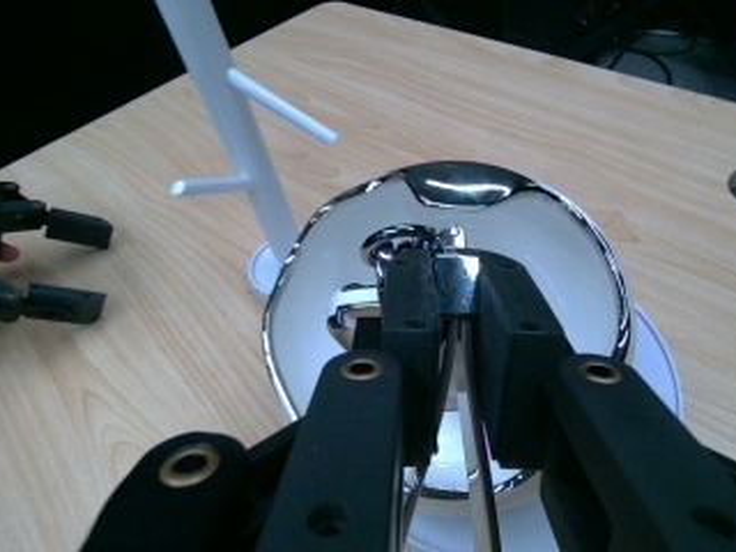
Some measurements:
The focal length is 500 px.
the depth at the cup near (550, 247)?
18.2 cm.

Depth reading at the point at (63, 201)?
44.4 cm.

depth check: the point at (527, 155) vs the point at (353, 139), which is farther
The point at (353, 139).

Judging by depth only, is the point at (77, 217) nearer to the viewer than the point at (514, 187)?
No.

